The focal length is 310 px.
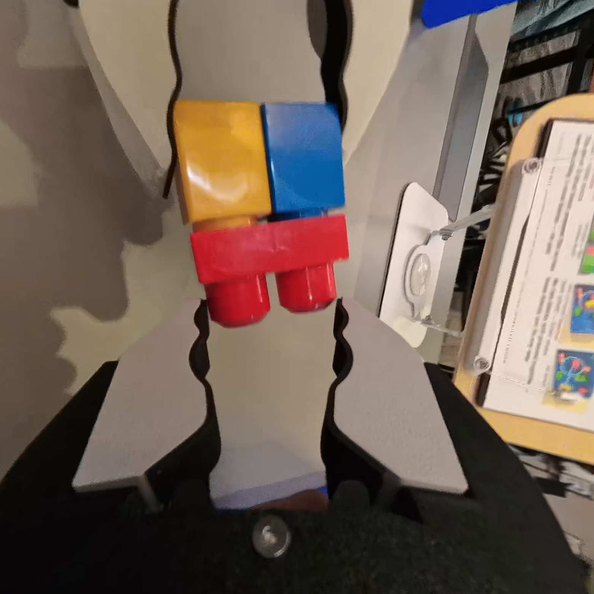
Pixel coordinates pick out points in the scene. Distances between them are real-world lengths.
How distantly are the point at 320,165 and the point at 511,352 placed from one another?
12.04 inches

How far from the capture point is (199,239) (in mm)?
110

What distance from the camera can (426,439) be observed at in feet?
0.226

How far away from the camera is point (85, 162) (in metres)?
0.165

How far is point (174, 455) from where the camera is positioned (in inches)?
2.38

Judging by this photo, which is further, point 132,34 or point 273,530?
point 132,34

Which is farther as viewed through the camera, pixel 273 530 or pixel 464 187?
pixel 464 187

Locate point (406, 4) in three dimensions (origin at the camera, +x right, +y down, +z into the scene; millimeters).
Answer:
(34, -92, 109)

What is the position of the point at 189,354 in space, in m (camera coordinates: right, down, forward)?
(-0.033, 0.018, 0.090)

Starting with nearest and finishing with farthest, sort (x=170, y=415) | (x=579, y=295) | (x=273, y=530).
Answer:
(x=273, y=530)
(x=170, y=415)
(x=579, y=295)

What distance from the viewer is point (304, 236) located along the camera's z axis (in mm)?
124

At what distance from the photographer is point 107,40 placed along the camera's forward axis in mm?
83

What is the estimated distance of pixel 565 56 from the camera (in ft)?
7.540

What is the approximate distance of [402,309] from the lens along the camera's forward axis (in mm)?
464

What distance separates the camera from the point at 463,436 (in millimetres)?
70

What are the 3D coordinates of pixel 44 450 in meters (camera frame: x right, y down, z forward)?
(-0.054, 0.033, 0.059)

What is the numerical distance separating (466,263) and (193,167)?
188.8cm

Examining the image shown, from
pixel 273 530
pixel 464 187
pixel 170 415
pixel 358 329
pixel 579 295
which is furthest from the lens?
pixel 464 187

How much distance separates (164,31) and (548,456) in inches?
264.91

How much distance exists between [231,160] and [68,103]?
117mm

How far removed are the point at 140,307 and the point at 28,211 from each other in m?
0.074

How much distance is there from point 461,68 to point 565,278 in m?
0.361

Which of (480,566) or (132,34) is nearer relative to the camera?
(480,566)
